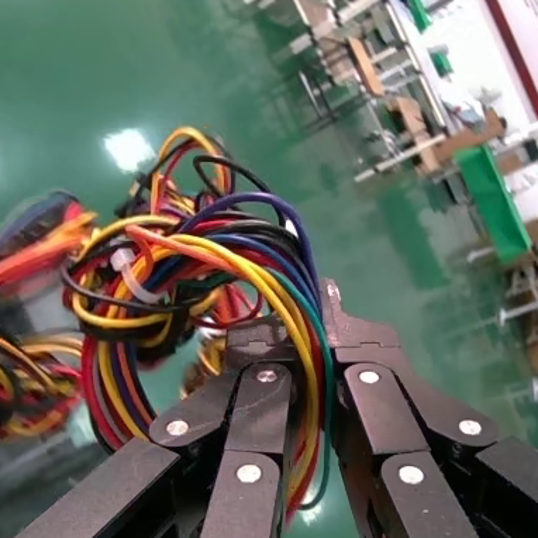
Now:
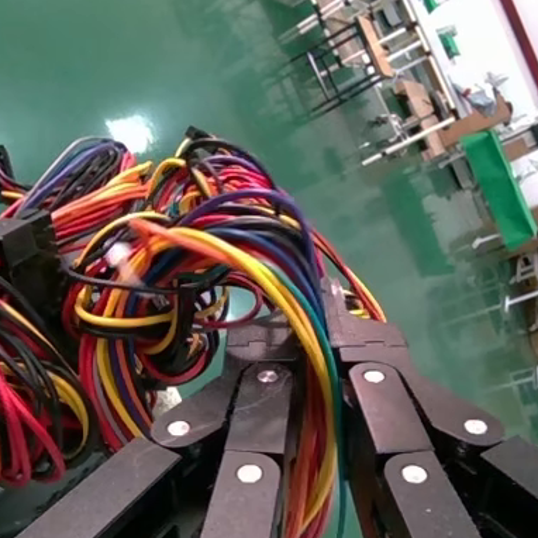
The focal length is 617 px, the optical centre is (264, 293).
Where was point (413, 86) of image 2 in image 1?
[407, 103]
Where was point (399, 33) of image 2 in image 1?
[391, 52]
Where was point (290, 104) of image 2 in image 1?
[284, 122]
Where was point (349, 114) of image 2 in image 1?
[343, 131]
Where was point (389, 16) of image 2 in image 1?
[384, 34]
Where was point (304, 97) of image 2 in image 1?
[297, 115]
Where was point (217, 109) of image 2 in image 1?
[213, 125]
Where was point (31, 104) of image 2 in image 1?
[27, 127]
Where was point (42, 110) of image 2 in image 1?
[38, 132]
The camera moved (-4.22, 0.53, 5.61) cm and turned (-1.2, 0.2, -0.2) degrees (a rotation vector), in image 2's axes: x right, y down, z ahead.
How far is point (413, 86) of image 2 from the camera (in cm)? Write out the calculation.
Same point in image 1: (407, 103)
Lens distortion: small
Corrected for the turn = (407, 103) rotated by (1.2, -0.2, 0.2) degrees = (406, 89)
Shift in x = 406 - 413 = -7 px, too small to triangulate
Estimated depth ≈ 474.7 cm
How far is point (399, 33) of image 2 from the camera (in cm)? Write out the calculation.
Same point in image 1: (391, 52)
Lens distortion: small
Corrected for the turn = (391, 52) rotated by (1.2, -0.2, 0.2) degrees = (391, 38)
Shift in x = 391 - 399 = -8 px, too small to triangulate
Estimated depth ≈ 398.6 cm
